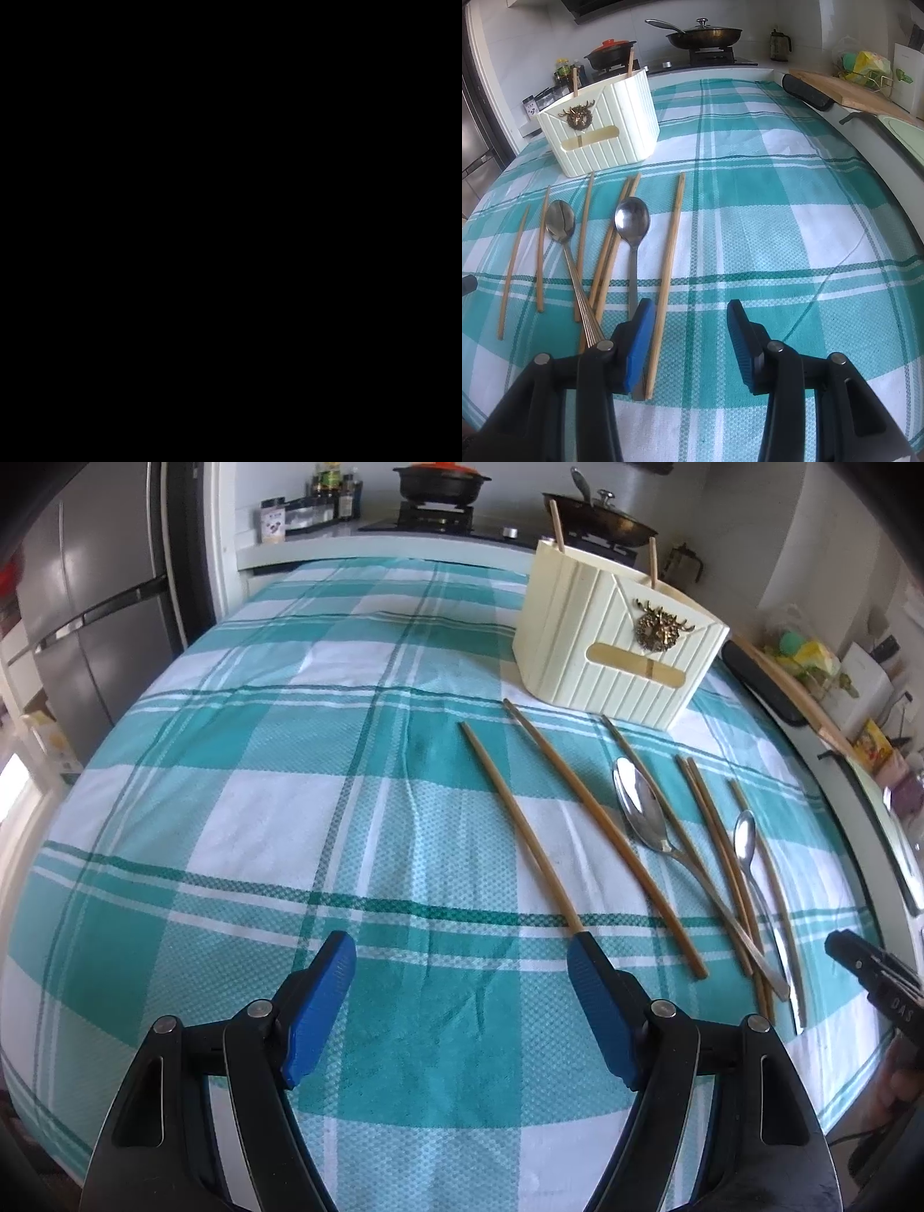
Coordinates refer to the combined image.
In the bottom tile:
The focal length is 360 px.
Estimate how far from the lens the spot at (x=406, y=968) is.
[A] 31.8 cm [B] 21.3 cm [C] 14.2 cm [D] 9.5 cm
C
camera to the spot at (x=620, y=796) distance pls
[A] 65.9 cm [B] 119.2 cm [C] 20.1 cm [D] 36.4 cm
C
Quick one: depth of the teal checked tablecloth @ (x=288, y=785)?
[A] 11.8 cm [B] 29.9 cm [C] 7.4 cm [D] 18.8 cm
D
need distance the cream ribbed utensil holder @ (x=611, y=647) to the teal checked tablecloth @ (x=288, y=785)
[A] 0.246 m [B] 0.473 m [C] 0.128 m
A
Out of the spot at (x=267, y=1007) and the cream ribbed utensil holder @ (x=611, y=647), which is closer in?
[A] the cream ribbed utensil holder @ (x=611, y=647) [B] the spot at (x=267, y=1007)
B
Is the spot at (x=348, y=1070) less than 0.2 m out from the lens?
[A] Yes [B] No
A
